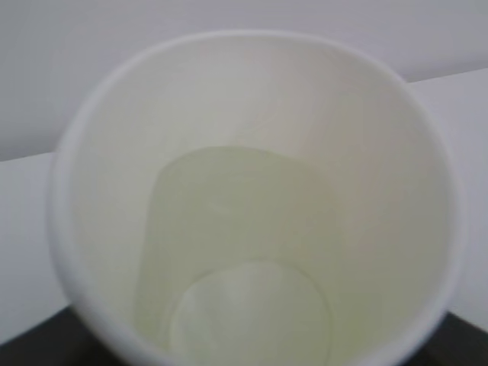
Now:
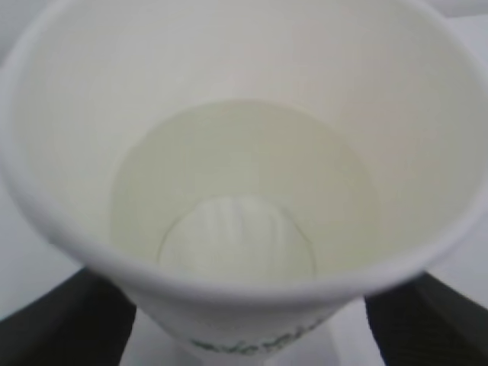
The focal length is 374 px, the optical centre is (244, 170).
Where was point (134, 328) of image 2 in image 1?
out of view
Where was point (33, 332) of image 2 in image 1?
on the gripper
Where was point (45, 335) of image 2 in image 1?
on the gripper
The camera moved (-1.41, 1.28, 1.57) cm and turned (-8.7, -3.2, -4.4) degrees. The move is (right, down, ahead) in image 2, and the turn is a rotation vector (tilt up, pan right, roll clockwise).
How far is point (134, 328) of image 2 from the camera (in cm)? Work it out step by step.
Same point in image 1: out of view, so can't triangulate
Estimated depth ≈ 14.8 cm
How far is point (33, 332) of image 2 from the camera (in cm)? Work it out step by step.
Same point in image 1: it moves with the camera, so can't triangulate
Estimated depth ≈ 7.1 cm
